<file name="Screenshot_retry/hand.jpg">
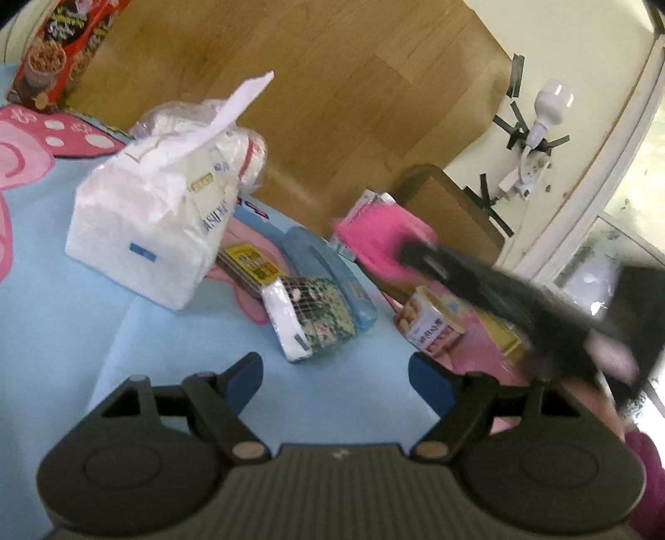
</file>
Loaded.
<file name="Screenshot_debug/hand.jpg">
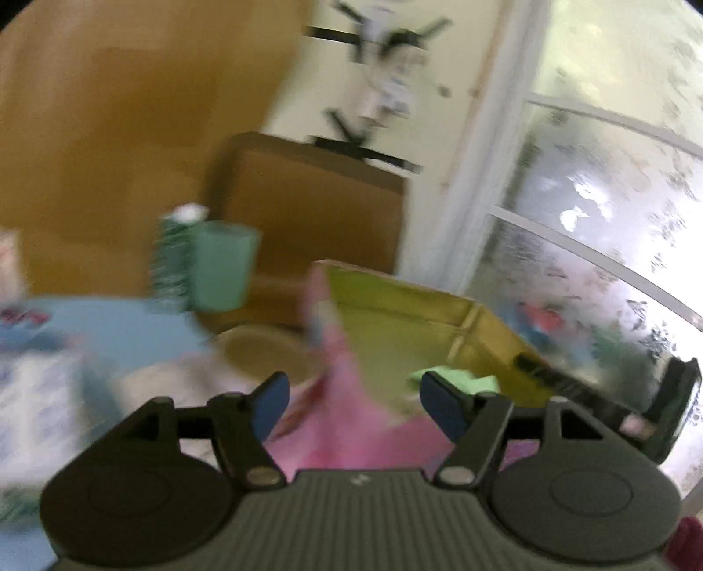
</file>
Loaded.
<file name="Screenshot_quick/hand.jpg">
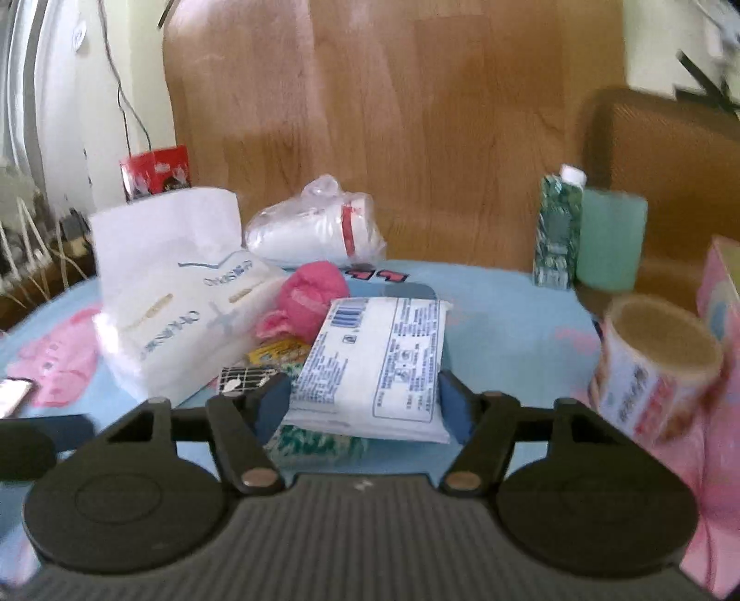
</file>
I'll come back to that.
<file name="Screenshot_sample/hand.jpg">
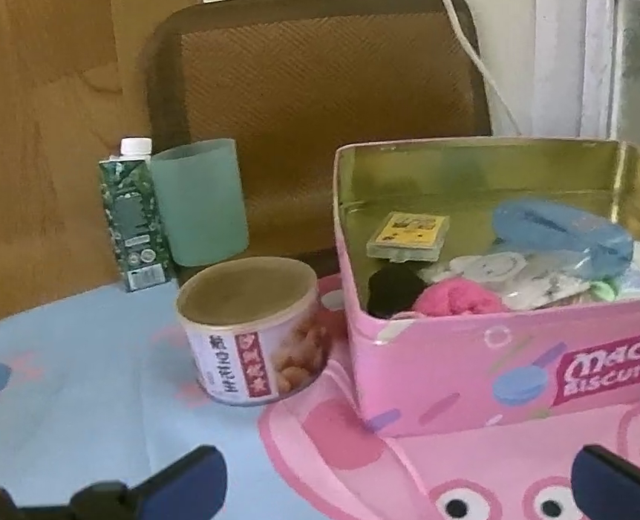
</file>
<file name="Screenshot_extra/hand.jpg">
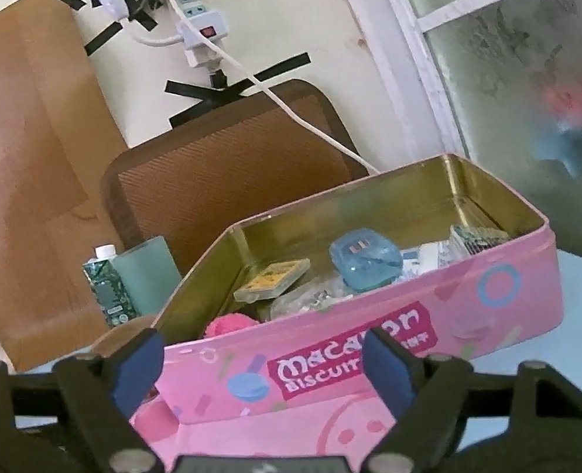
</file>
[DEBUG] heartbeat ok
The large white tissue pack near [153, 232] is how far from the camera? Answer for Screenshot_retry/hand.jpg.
~5 inches
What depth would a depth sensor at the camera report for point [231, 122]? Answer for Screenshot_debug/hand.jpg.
~14 inches
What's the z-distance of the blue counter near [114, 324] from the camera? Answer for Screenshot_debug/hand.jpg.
~11 inches
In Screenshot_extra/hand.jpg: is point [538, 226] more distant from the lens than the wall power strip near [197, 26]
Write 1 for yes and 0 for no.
0
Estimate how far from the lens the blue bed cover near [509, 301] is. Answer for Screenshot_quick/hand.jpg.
~12 inches
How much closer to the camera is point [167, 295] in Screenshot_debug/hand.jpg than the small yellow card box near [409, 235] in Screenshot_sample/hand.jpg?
3 inches
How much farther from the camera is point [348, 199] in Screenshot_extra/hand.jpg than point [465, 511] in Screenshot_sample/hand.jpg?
12 inches
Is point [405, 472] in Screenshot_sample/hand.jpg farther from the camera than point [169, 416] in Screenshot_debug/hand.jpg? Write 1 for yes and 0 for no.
1
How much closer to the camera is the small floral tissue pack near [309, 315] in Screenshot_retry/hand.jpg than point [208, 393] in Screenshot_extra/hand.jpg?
3 inches
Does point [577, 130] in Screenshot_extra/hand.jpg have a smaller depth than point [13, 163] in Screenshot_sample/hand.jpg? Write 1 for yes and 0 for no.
1
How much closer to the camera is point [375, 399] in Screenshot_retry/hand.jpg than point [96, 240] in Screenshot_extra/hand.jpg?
15 inches
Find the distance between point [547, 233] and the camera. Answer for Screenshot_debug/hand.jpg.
~20 inches
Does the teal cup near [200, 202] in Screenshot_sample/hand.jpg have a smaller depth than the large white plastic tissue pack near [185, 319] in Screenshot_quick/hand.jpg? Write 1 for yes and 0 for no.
0
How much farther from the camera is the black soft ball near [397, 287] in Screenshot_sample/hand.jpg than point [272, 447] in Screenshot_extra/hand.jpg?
5 inches
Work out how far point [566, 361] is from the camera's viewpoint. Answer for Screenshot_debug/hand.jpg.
~19 inches
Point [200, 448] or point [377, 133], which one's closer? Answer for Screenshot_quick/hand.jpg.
Point [200, 448]
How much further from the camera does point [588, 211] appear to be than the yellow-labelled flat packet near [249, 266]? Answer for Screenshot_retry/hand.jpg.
~16 inches
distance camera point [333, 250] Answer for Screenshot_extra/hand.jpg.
~17 inches
